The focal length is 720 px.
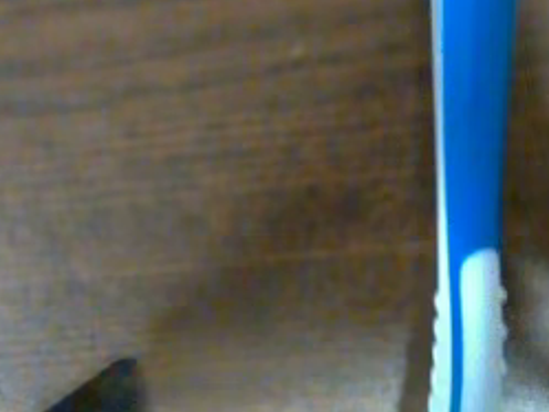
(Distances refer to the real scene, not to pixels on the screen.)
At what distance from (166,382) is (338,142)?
0.042 meters

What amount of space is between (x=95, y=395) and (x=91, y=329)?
0.059 ft

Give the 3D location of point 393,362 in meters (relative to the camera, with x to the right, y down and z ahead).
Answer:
(0.017, 0.021, 0.100)

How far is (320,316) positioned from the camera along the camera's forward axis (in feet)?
0.326

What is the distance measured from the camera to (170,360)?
104 millimetres

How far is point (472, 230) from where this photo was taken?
82 mm

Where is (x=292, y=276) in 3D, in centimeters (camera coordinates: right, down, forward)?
(0.3, 0.9, 9.8)

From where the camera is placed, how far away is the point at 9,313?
106mm

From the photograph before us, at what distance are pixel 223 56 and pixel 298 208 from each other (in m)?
0.022

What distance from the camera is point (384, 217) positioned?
94 millimetres

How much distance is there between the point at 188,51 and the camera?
9.2 cm

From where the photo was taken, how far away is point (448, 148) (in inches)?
3.22

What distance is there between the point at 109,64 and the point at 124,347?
39mm

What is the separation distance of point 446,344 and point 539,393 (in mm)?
20

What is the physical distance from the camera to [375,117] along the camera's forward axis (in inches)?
3.58

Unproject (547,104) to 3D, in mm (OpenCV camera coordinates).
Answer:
(35, -13, 87)

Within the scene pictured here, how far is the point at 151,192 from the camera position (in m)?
0.098

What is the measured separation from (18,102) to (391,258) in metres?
0.053
